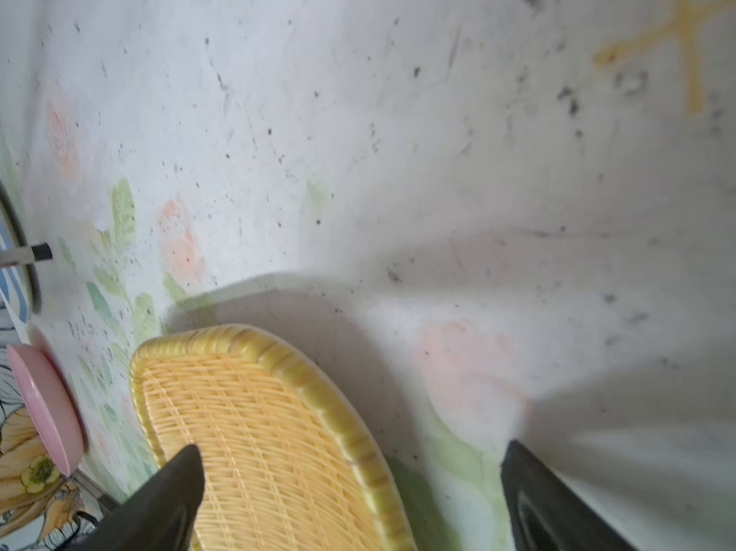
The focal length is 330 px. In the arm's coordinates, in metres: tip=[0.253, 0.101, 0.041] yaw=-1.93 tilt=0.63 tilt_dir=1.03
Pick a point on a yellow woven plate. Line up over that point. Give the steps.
Yellow woven plate: at (227, 389)
Spot straight below the gripper: (406, 393)
Gap right in the picture ≈ -0.084 m
Gap up in the picture ≈ -0.025 m
Picture right, in the arm's axes = (cos(yaw), sin(yaw)) = (cos(-1.93), sin(-1.93)) = (-0.352, -0.936)
Picture up, in the arm's axes = (-sin(yaw), cos(yaw)) = (0.936, -0.352)
Move = gap right * picture right + gap up * picture up = -0.084 * (-0.352, -0.936) + (-0.025) * (0.936, -0.352) = (0.006, 0.087) m
Target = tip + move = (0.253, 0.101) + (0.006, 0.087) = (0.259, 0.188) m
Distance to move = sqrt(0.006^2 + 0.087^2) = 0.087 m
Lined up before moving (within 0.02 m)? 0.087 >= 0.02, so no
